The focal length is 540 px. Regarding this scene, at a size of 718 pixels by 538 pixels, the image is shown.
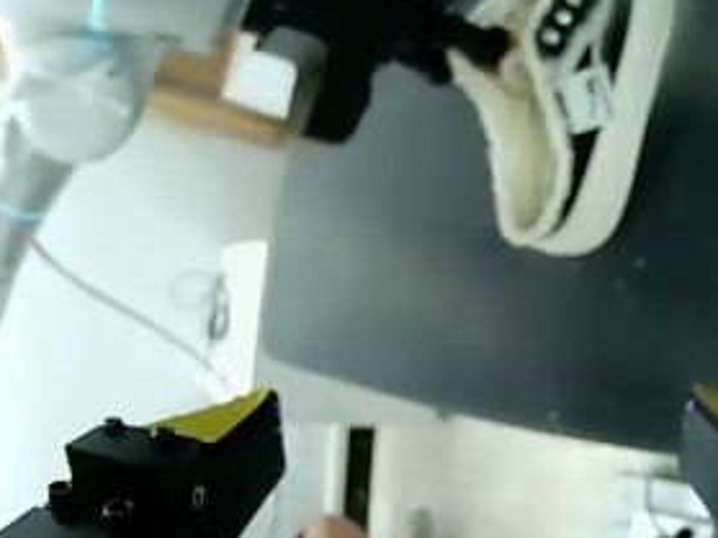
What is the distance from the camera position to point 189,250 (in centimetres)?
161.1

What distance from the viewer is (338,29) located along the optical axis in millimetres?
276

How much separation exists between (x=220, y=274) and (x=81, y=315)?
461 mm

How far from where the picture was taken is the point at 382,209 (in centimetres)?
57.9

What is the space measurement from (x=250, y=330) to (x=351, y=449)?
0.756m

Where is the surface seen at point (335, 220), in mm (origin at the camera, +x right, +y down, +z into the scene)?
(-29, -60, 675)

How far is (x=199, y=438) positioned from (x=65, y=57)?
275 millimetres

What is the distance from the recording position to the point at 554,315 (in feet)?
1.146

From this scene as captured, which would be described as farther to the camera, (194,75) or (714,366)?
(194,75)

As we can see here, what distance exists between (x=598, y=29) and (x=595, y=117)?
0.181 ft

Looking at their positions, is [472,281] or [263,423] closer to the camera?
[263,423]

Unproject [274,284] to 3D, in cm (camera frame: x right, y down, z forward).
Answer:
(-13.2, 2.5, 83.9)

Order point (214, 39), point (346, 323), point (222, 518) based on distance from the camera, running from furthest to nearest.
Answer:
point (346, 323) → point (214, 39) → point (222, 518)

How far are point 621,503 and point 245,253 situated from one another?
3.588ft

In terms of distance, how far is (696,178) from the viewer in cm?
26.5

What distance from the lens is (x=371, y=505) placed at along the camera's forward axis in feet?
6.182

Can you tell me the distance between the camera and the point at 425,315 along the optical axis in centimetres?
47.9

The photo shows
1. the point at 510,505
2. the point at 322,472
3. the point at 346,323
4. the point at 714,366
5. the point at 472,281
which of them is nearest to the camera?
the point at 714,366

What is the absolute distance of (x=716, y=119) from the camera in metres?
0.255

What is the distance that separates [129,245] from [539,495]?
1312 mm

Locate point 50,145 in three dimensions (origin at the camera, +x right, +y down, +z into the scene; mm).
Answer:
(-202, -70, 303)

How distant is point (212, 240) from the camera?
5.389ft

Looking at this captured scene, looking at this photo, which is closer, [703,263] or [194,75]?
[703,263]
